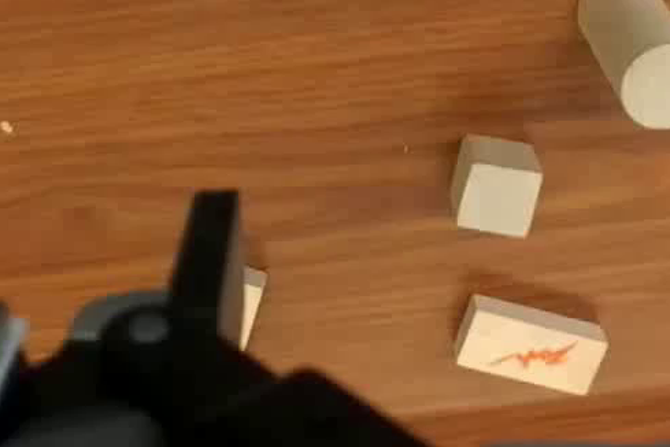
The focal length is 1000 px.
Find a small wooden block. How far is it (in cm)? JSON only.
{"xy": [498, 188], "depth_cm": 40.1}
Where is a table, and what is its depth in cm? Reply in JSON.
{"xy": [225, 70], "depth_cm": 40.8}
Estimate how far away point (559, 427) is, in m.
0.469
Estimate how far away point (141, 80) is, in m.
0.410
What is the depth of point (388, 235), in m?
0.434
